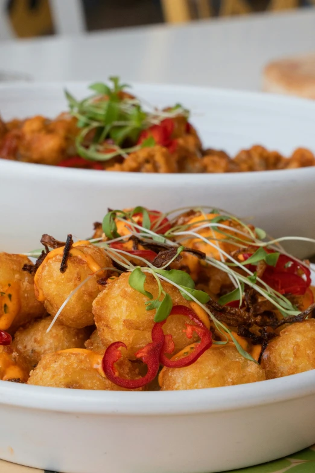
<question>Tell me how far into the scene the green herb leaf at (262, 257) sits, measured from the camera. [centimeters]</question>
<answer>roughly 40.1 cm</answer>
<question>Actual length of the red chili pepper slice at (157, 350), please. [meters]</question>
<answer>roughly 0.041 m</answer>
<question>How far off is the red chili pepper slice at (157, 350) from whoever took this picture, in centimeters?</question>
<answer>roughly 35.9 cm</answer>
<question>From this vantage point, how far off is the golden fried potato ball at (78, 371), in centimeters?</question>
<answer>roughly 35.7 cm</answer>
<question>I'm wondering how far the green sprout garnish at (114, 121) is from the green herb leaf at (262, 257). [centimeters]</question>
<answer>roughly 21.3 cm</answer>
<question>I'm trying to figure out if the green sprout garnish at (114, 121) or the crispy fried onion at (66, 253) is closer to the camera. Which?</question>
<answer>the crispy fried onion</answer>
